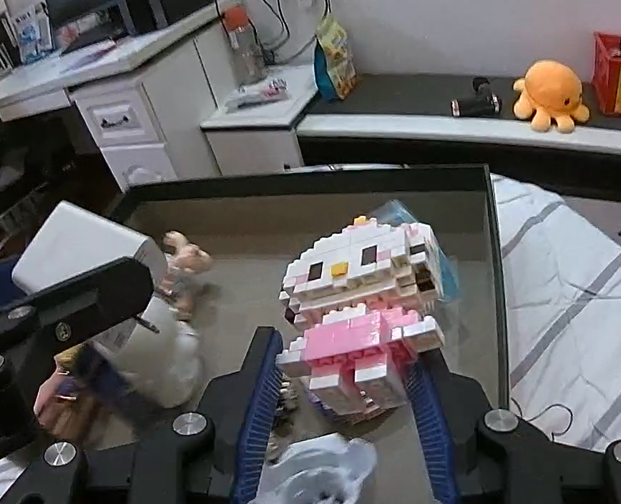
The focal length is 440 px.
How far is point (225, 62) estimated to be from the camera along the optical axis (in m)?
1.273

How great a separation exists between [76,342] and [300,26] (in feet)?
4.502

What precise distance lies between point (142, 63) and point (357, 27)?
0.646 m

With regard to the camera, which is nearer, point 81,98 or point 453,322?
point 453,322

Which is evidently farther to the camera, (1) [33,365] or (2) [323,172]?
(2) [323,172]

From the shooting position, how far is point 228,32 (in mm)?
1238

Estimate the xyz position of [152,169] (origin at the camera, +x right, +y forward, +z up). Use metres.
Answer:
(-0.458, 1.198, 0.231)

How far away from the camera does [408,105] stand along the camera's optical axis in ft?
3.589

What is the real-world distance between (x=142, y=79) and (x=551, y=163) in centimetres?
101.7

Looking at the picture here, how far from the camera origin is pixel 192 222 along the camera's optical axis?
346 mm

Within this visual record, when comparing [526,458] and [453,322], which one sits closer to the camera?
[526,458]

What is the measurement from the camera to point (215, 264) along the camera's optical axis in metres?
0.328

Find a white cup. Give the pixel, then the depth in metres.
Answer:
[314,492], 0.152 metres

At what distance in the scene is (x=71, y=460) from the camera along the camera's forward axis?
2.59 inches

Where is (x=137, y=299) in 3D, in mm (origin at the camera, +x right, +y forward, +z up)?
(-53, 128, -15)

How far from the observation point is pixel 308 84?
1231mm

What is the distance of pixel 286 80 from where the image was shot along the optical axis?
128.0 centimetres

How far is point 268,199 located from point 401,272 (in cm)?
21.7
